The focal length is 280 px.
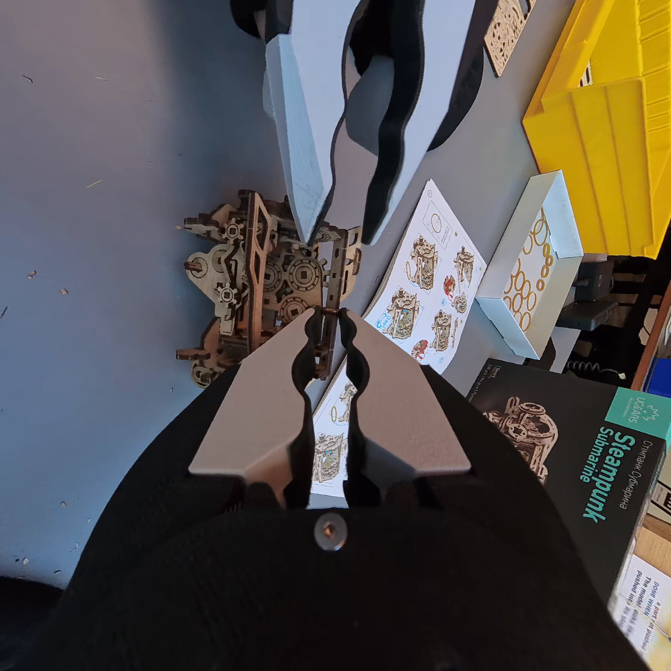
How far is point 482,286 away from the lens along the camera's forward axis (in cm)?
34.1

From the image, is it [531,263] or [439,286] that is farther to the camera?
[531,263]

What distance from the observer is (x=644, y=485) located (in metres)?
0.232

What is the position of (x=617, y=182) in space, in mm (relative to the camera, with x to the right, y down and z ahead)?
(337, -183, 337)

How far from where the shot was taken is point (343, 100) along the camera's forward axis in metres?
0.098

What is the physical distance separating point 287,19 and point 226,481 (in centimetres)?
12.4

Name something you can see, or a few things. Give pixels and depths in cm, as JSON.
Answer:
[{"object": "yellow bin", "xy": [599, 127], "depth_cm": 29.5}]

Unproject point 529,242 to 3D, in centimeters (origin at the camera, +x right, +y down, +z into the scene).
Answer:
(27.4, -13.2, 39.8)

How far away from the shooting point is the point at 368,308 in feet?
0.809

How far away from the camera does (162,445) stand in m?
0.070

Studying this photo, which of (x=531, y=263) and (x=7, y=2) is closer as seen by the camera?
(x=7, y=2)

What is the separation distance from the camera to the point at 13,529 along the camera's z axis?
14.2 cm

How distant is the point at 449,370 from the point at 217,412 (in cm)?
31.5

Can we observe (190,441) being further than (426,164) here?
No

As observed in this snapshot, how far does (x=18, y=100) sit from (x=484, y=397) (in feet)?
1.447

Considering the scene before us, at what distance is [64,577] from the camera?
0.515ft

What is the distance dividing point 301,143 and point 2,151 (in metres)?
0.130

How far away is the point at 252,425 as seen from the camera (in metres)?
0.075
